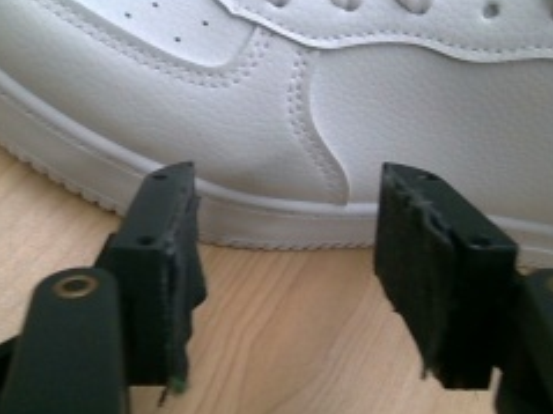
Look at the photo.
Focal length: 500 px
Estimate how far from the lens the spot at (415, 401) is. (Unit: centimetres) 16.6 centimetres
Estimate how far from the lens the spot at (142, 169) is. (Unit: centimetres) 12.6 centimetres
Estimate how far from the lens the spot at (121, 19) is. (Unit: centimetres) 11.3 centimetres
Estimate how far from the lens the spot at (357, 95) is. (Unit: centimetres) 12.5 centimetres
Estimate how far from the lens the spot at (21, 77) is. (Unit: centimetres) 11.6 centimetres
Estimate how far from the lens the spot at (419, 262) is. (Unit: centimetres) 8.8 centimetres
